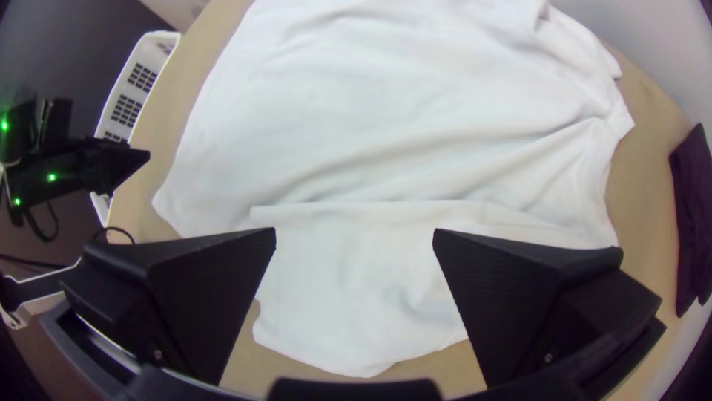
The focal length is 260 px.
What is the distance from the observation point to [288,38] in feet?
1.07

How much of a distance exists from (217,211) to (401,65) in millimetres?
290

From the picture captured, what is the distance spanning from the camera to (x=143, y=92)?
664 millimetres

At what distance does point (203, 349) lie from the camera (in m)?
0.05

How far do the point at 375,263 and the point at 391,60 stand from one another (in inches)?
8.72

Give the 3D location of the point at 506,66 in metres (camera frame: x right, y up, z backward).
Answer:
(0.172, 0.119, -0.239)

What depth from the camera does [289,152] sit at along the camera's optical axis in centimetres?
28.3

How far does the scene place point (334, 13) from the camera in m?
0.32

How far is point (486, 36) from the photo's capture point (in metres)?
0.25

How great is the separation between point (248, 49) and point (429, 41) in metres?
0.27

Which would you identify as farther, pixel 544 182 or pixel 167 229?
pixel 167 229

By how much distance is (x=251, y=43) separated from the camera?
0.35 meters

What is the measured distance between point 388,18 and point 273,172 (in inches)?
9.65

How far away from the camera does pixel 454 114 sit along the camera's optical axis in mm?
243

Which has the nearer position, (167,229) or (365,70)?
(365,70)

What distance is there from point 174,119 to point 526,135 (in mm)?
527

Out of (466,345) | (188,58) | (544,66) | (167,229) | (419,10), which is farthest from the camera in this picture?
(188,58)

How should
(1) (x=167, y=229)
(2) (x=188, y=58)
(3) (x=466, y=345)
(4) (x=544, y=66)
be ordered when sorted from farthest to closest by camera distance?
(2) (x=188, y=58) > (1) (x=167, y=229) > (4) (x=544, y=66) > (3) (x=466, y=345)

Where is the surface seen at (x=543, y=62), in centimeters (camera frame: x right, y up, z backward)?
(22.7, 13.1, -22.6)

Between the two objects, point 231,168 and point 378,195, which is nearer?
point 378,195

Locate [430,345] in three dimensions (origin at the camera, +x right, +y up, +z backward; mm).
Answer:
(73, -173, -200)

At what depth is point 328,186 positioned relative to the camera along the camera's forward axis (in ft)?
0.86

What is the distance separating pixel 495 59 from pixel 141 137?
25.54 inches
